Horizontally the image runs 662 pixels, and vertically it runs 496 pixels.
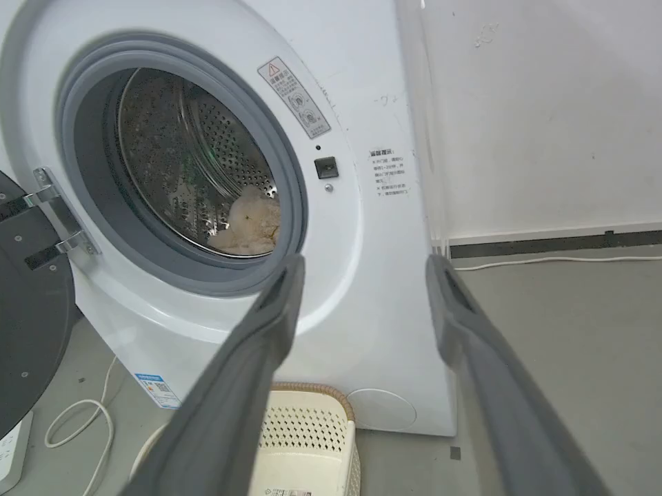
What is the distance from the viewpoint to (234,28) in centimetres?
30.7

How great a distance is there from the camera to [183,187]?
0.589 metres

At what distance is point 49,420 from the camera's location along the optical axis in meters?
0.852

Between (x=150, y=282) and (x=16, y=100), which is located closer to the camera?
(x=16, y=100)

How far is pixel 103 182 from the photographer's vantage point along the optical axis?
501mm

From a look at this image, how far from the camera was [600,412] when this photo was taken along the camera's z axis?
0.503 metres

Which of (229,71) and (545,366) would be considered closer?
(229,71)

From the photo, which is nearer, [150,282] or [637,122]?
[150,282]

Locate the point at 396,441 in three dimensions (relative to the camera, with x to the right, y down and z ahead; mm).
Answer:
(110, 329, 563)

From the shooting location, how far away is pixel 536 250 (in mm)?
856

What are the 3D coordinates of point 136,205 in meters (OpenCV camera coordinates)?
(-0.307, -0.067, 0.551)

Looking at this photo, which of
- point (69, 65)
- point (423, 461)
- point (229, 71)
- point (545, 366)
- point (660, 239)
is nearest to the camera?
point (229, 71)

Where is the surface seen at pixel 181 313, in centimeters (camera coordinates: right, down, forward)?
(-24.1, 10.5, 56.2)

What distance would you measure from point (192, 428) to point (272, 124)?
0.329 meters

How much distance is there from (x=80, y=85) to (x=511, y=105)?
0.768 metres

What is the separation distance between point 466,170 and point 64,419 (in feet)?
3.804

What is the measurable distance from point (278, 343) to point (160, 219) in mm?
565

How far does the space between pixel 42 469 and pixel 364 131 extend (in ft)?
3.181

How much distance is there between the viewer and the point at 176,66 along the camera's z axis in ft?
1.113

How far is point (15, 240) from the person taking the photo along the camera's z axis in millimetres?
457

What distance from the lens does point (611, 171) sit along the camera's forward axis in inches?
28.04

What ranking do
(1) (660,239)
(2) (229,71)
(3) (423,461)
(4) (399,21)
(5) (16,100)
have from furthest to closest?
(1) (660,239) → (3) (423,461) → (5) (16,100) → (2) (229,71) → (4) (399,21)

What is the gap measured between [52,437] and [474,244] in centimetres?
113.9
